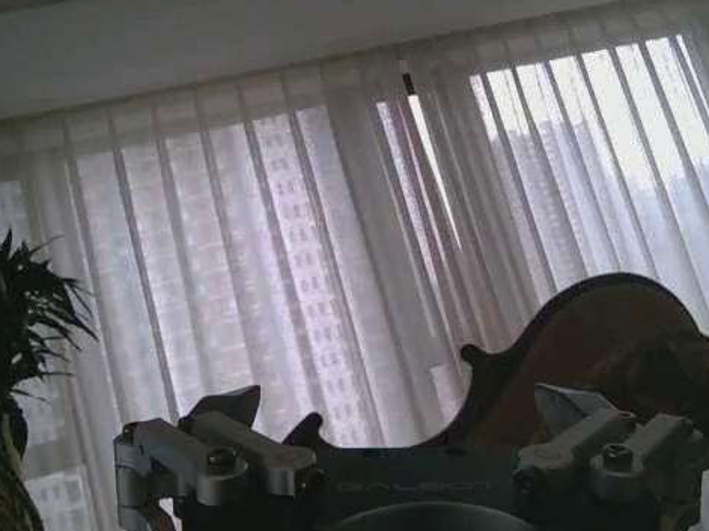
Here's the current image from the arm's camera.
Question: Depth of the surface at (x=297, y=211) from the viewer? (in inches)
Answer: 101.4 in

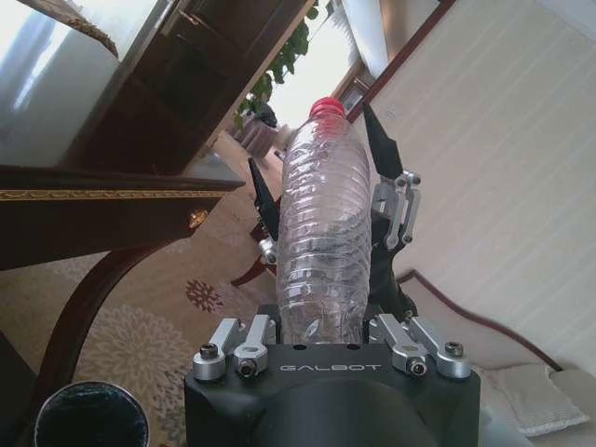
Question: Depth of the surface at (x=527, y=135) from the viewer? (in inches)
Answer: 83.4 in

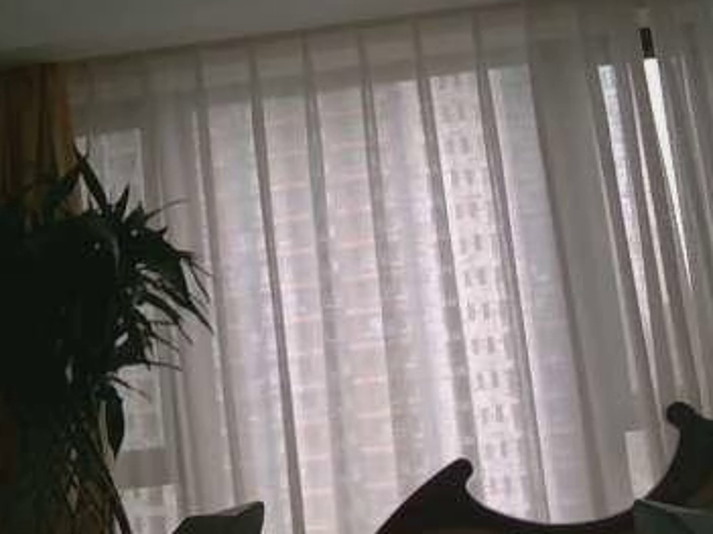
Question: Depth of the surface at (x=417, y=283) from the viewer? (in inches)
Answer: 102.8 in

